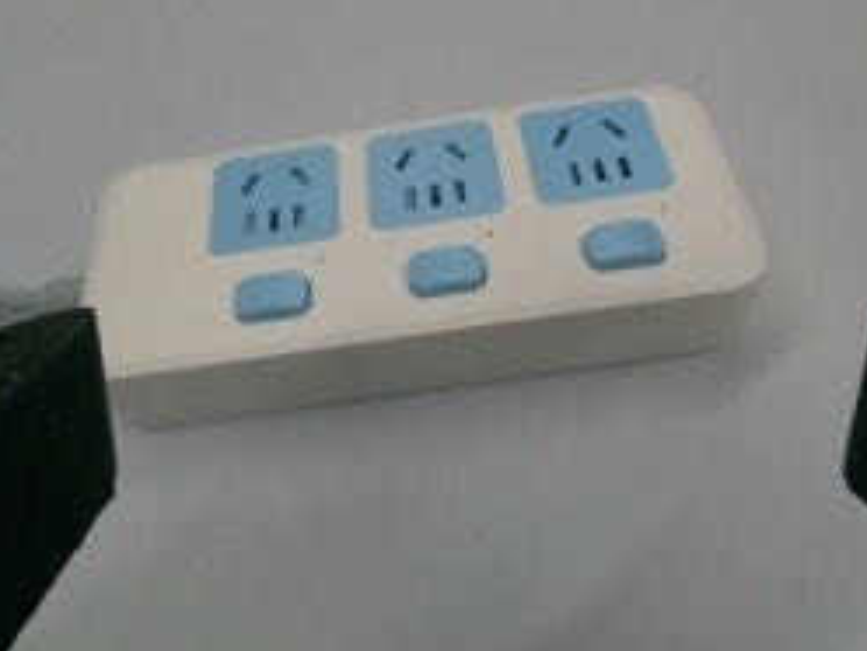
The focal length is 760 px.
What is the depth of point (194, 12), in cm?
30.3
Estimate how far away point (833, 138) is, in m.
0.228
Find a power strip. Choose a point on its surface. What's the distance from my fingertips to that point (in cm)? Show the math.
Where the fingertips would meet: at (491, 339), depth ≈ 11.2 cm
Power strip: at (512, 243), depth ≈ 18.4 cm
Forward = object depth - fingertip depth = 18.4 - 11.2 = 7.2 cm
Right of the fingertips ≈ 1.2 cm
Down from the fingertips ≈ -2.2 cm
Distance = √(forward² + right² + down²) = √(7.2² + 1.2² + (-2.2)²) = 7.6 cm
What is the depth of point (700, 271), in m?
0.173
